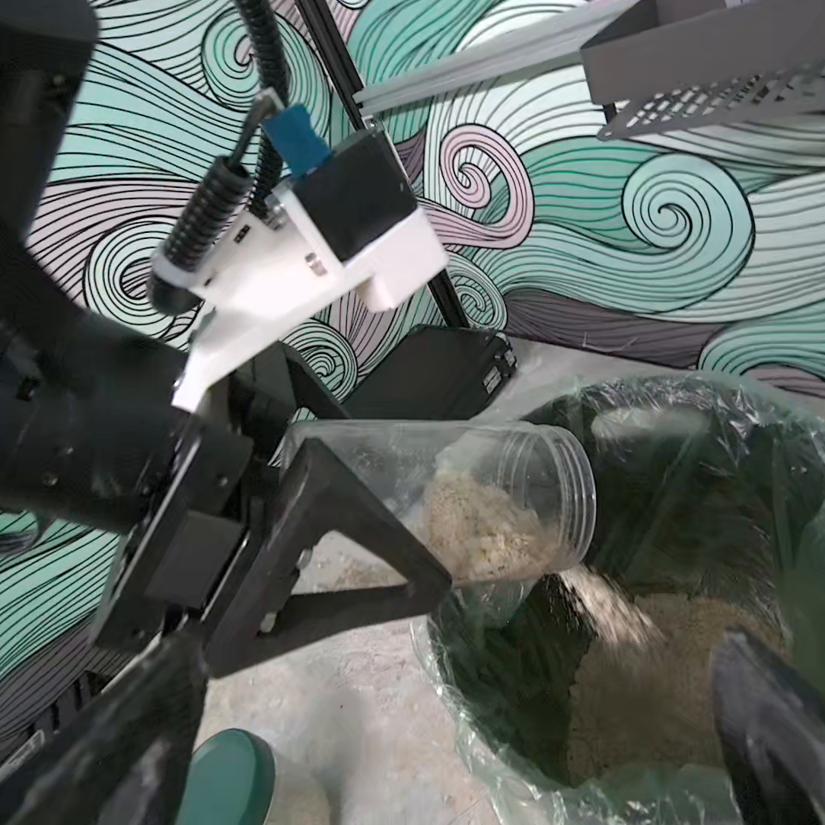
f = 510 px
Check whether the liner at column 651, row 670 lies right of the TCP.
yes

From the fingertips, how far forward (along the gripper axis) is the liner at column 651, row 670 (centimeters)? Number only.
18.5

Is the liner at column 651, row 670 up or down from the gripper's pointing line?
down

